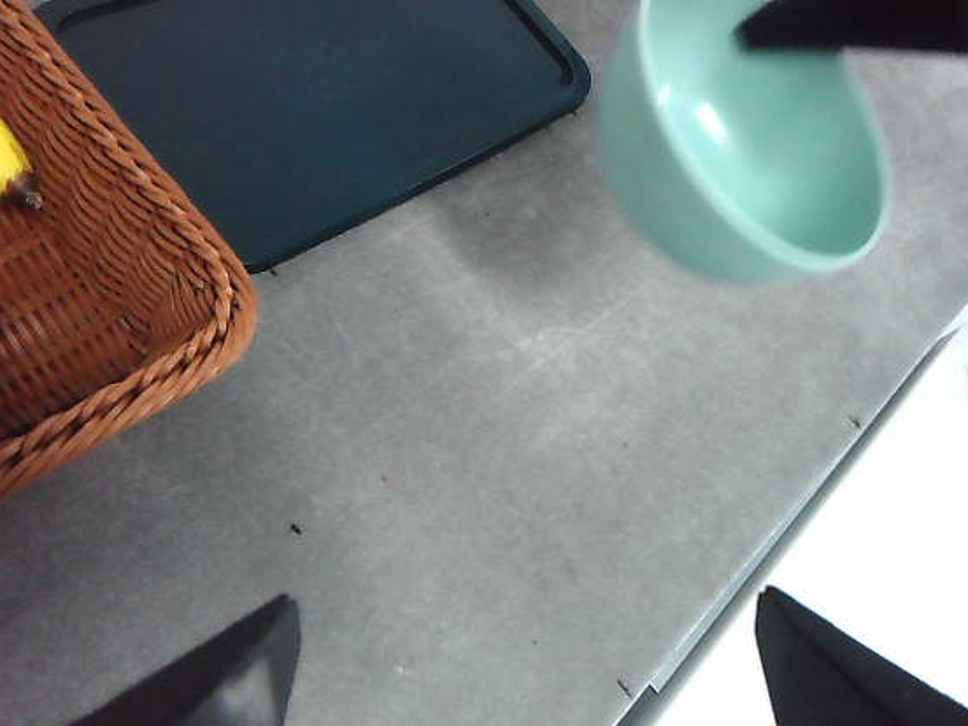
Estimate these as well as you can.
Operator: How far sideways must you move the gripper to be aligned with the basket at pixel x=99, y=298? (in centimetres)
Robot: left 17.7 centimetres
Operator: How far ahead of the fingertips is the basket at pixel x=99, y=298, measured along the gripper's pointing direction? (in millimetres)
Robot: 218 millimetres
